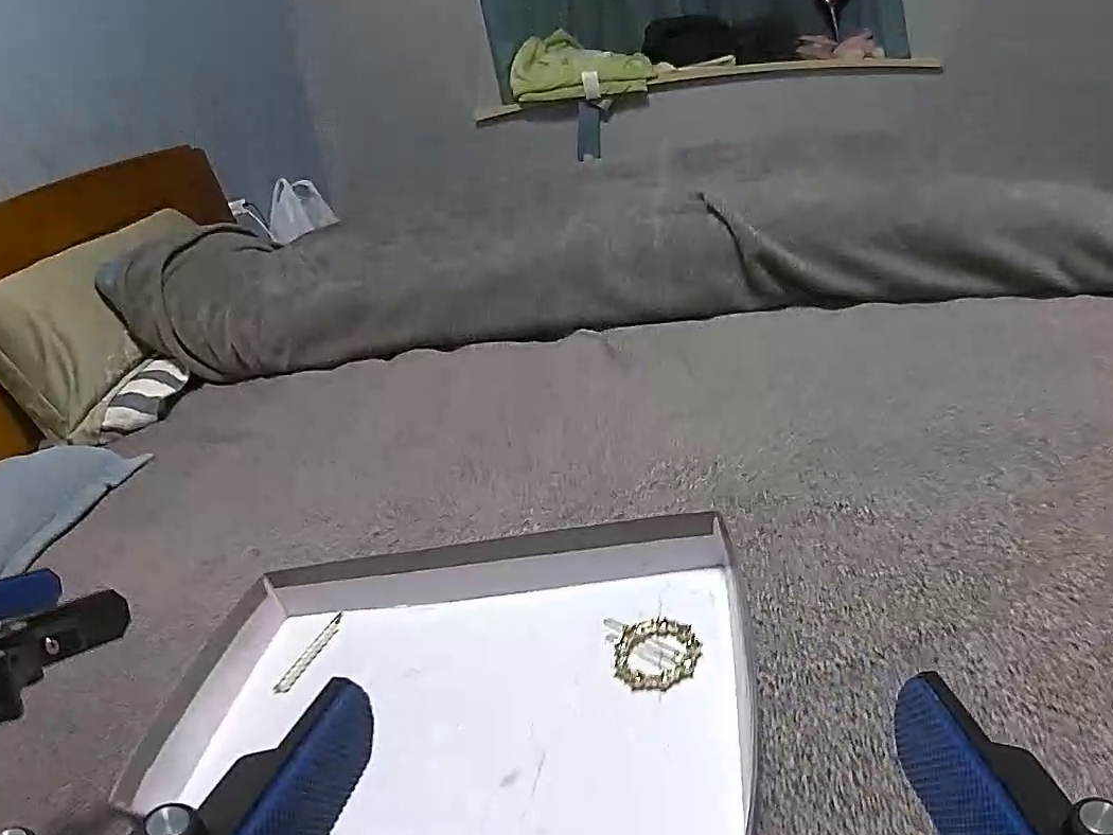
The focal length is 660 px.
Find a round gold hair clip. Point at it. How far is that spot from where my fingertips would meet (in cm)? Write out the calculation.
Where the fingertips would meet: at (633, 685), depth ~ 12.9 cm
Round gold hair clip: at (667, 650), depth ~ 29.9 cm
Forward = object depth - fingertip depth = 29.9 - 12.9 = 17.0 cm
Right of the fingertips ~ 1.7 cm
Down from the fingertips ~ 3.1 cm
Distance = sqrt(forward**2 + right**2 + down**2) = sqrt(17.0**2 + 1.7**2 + 3.1**2) = 17.4 cm
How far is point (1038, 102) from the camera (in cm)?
164.4
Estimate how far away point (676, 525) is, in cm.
33.3
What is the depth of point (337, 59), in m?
1.846
